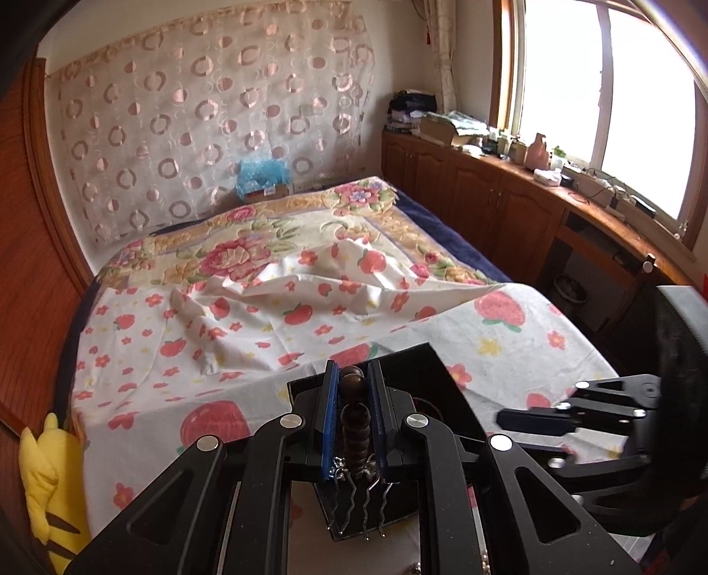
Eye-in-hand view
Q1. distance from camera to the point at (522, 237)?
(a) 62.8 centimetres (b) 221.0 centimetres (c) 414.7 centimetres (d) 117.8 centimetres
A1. d

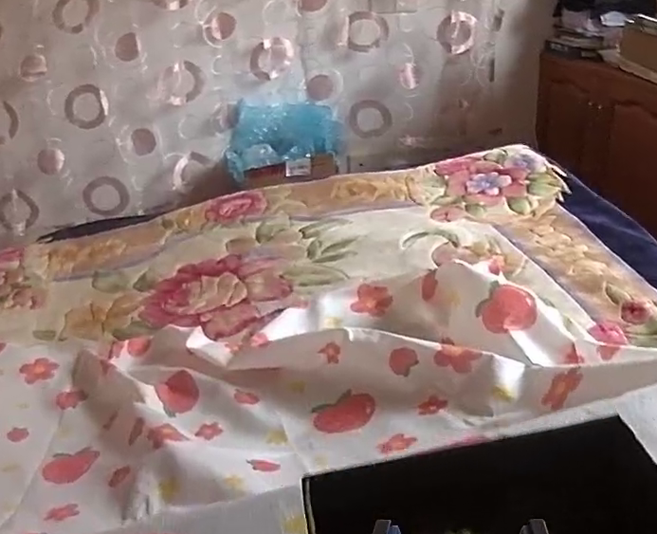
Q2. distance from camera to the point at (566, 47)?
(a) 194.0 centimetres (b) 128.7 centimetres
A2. a

